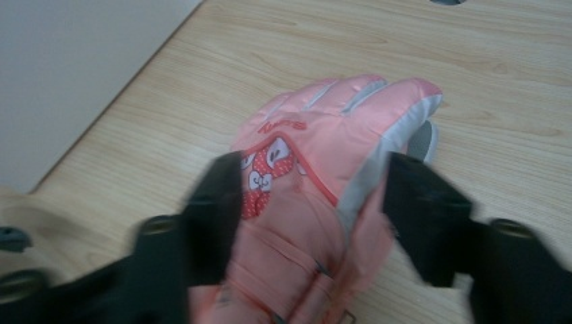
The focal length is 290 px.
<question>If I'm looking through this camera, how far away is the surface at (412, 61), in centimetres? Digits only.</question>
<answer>27.9</answer>
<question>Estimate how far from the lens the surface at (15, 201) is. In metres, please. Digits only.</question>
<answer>0.233</answer>
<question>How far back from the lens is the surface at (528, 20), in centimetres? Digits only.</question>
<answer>29.4</answer>
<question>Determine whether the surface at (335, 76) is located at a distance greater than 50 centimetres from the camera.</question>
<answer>no</answer>
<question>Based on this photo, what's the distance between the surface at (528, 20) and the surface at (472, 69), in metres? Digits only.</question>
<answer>0.096</answer>
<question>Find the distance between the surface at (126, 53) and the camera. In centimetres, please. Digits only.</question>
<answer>27.6</answer>
